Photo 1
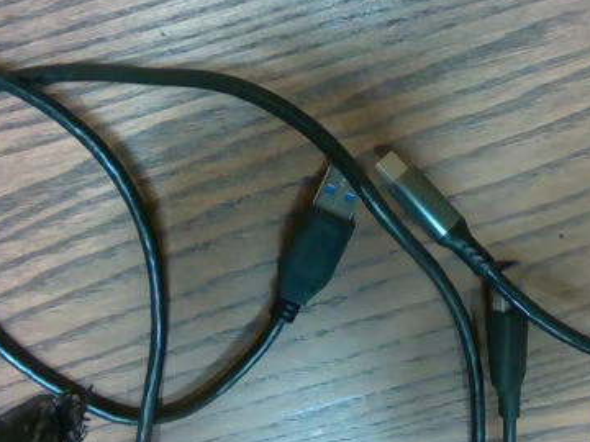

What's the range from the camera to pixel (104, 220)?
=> about 6.4 inches
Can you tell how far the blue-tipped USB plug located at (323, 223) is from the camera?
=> about 5.9 inches
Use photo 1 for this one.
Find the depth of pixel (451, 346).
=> about 6.5 inches
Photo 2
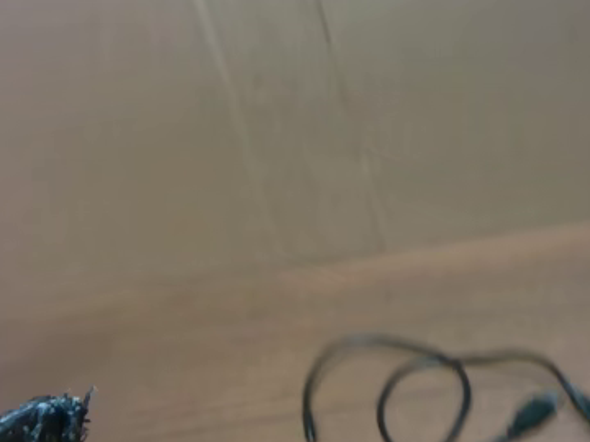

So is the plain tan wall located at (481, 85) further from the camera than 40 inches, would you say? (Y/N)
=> N
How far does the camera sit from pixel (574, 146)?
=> about 21.1 inches
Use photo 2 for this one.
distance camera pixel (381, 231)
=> about 25.5 inches
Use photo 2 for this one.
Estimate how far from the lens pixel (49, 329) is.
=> about 30.4 inches
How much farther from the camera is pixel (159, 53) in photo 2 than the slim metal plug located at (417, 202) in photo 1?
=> 20.2 inches
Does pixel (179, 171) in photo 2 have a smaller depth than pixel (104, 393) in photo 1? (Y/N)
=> N
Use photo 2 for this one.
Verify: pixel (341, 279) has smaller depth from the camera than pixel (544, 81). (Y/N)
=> N
